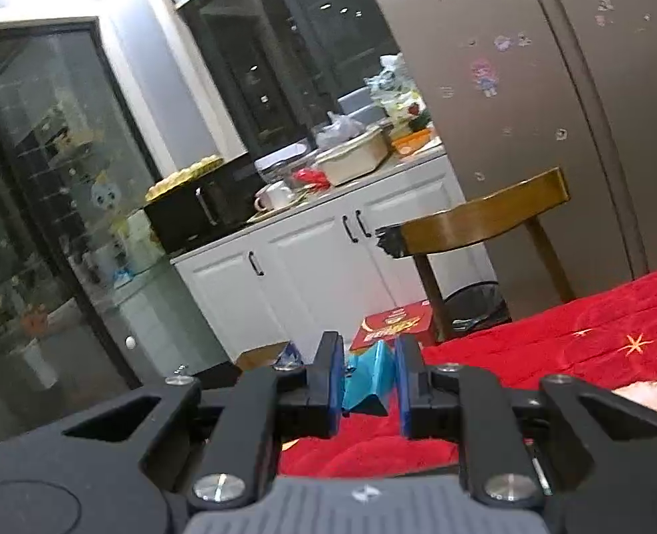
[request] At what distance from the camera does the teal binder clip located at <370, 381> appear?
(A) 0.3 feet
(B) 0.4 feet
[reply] (B)
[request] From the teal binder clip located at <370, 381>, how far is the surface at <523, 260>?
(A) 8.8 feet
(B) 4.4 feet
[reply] (B)
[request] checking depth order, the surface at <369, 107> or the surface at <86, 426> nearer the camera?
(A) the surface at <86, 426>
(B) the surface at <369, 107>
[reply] (A)
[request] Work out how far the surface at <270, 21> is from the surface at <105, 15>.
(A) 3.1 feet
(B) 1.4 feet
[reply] (A)
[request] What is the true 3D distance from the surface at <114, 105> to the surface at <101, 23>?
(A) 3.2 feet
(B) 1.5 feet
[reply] (B)
